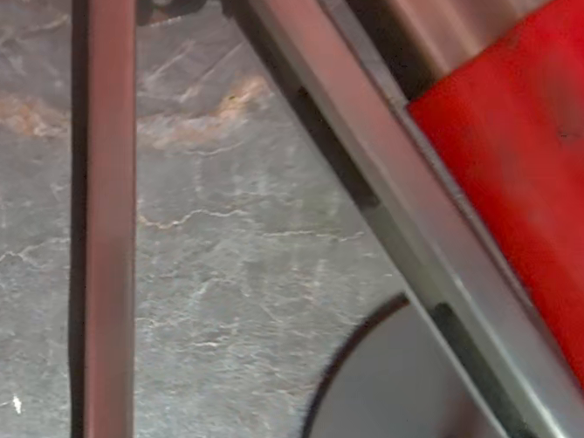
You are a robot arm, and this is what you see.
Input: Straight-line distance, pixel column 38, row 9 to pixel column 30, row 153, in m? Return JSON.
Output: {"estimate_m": 0.043}
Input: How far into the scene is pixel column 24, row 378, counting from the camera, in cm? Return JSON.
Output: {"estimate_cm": 17.9}
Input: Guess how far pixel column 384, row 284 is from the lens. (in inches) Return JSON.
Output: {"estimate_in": 10.1}
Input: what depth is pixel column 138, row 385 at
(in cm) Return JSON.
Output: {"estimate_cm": 20.1}
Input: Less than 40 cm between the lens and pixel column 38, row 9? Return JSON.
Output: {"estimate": true}
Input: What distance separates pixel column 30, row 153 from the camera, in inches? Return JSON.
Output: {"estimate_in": 7.0}
